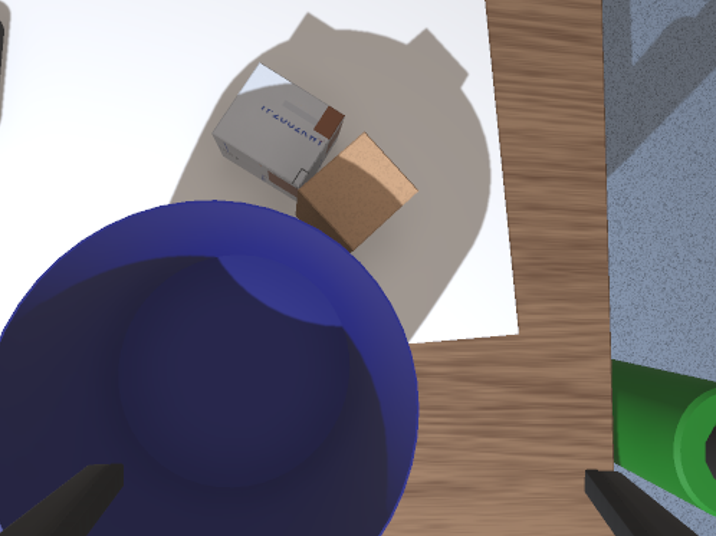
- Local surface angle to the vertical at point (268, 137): 90°
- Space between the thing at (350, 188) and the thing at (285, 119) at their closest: 6 millimeters
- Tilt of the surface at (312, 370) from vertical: 90°
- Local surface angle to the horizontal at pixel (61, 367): 84°
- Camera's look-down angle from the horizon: 83°
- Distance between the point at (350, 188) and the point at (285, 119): 75 millimeters
